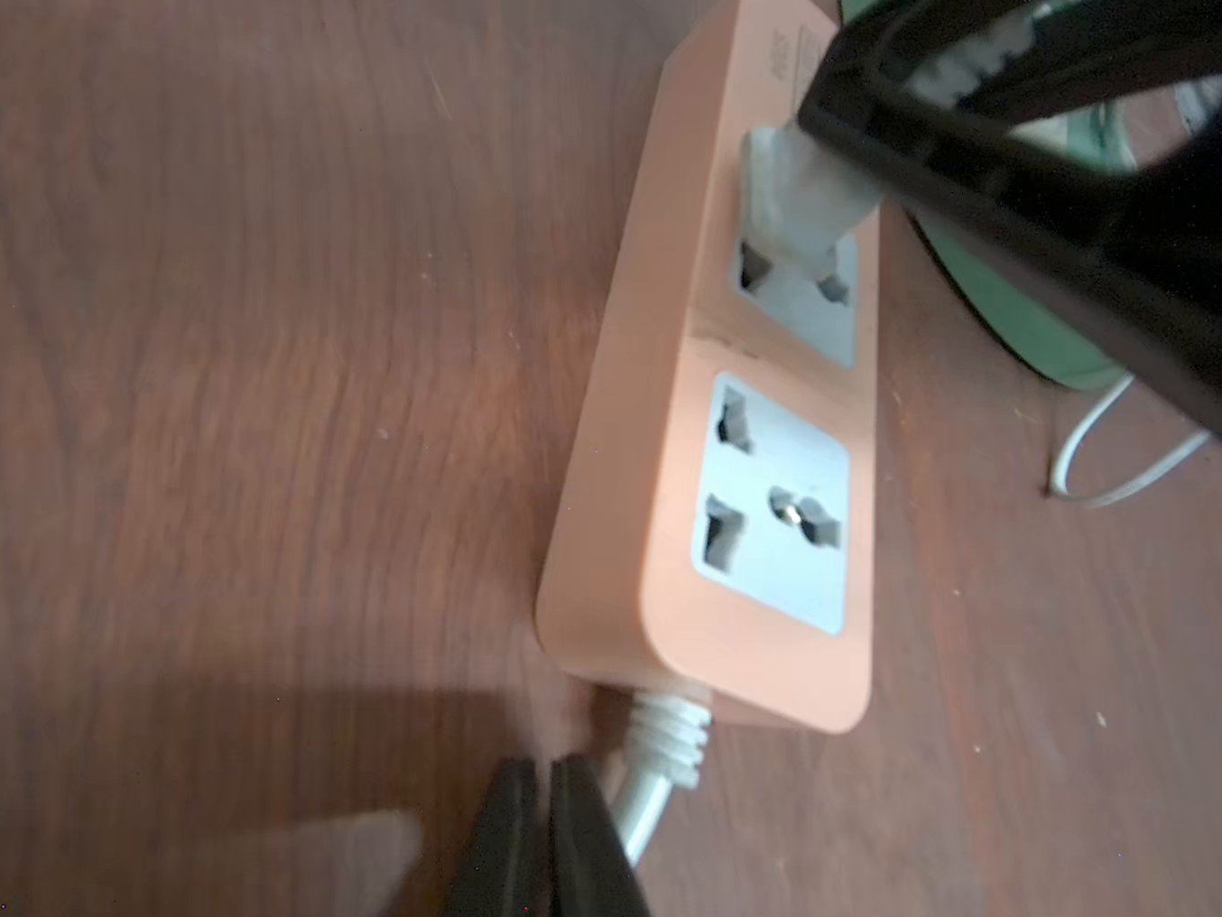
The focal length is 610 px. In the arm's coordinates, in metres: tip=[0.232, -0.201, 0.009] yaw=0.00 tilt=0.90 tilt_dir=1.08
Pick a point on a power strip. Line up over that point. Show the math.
Power strip: pixel (708, 571)
Where the gripper would land: (537, 761)
Gap right in the image: about 0.011 m
Gap up in the image: about 0.027 m
Image right, in the arm's axes = (cos(yaw), sin(yaw)) = (cos(0.00), sin(0.00)) = (1.000, 0.000)
Image up, in the arm's axes = (-sin(yaw), cos(yaw)) = (0.000, 1.000)
Move = gap right * image right + gap up * image up = 0.011 * (1.000, 0.000) + 0.027 * (0.000, 1.000) = (0.011, 0.027) m
Target = tip + move = (0.232, -0.201) + (0.011, 0.027) = (0.243, -0.174) m
Length of the move = sqrt(0.011^2 + 0.027^2) = 0.029 m
Lined up before the move (within 0.02 m)? 0.029 >= 0.02, so no
